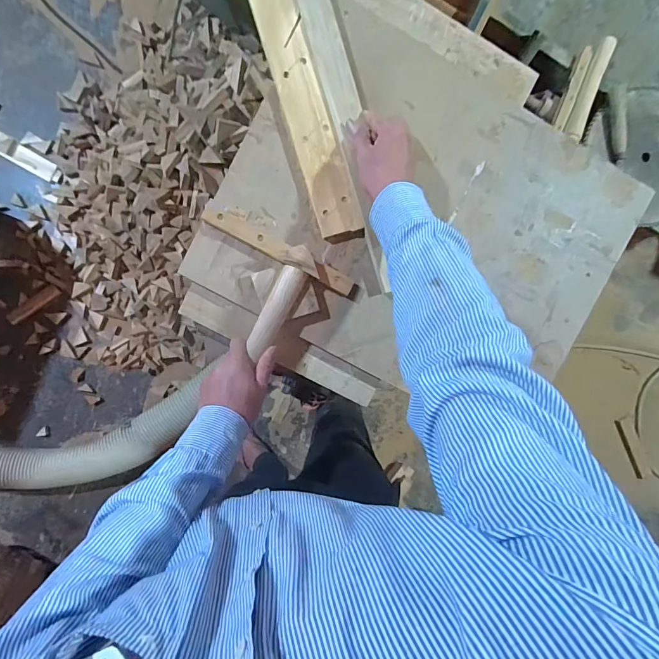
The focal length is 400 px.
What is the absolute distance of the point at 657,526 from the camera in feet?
5.80

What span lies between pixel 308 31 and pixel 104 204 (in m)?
0.96

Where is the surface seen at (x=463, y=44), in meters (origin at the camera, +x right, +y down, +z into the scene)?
(0.211, -0.456, 0.686)

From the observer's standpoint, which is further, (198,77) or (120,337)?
(120,337)

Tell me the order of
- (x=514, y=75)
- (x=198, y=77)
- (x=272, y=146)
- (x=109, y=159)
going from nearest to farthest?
(x=272, y=146)
(x=514, y=75)
(x=198, y=77)
(x=109, y=159)

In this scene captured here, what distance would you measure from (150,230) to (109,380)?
555 mm

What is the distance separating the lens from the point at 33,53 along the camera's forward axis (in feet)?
4.46

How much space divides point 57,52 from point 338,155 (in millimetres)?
1389

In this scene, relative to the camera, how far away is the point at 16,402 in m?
1.34

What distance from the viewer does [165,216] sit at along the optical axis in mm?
1191

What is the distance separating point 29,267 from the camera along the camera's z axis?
52.14 inches

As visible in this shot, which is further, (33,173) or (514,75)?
(33,173)

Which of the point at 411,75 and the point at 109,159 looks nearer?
the point at 411,75

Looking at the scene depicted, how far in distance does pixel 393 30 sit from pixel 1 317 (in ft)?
4.77

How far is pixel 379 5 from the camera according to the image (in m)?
0.66

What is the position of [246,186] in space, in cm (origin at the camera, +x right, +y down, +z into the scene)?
(-12.9, -21.3, 60.9)

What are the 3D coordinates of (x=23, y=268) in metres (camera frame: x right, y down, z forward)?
(-1.055, -0.203, 1.322)

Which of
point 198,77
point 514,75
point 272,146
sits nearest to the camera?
point 272,146

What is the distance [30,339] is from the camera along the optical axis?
1.32m

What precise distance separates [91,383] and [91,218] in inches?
22.14

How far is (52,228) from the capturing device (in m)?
1.34

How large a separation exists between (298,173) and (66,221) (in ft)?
3.68

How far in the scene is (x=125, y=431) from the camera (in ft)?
4.33
